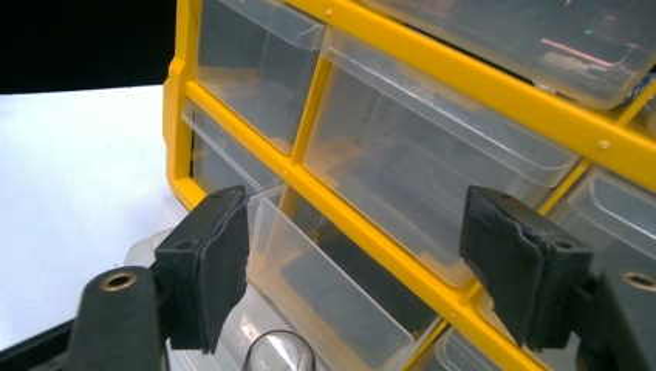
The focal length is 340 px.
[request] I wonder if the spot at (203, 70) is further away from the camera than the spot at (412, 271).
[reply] Yes
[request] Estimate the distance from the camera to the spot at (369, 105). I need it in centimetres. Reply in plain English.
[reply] From the look of it, the spot at (369, 105) is 16.4cm from the camera.
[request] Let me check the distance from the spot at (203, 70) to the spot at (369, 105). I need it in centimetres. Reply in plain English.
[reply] A straight line from the spot at (203, 70) to the spot at (369, 105) would be 14.7cm long.
